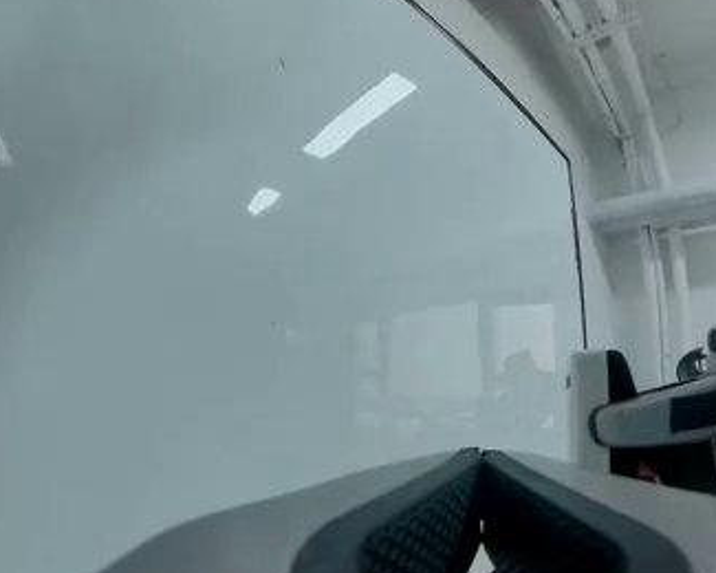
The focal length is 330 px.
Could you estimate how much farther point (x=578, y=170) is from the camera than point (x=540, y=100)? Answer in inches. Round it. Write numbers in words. nine inches
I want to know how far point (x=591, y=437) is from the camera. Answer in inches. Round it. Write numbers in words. six inches
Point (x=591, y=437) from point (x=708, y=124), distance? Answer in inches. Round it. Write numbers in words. one hundred nine inches
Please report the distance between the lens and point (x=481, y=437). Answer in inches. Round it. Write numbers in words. seventeen inches
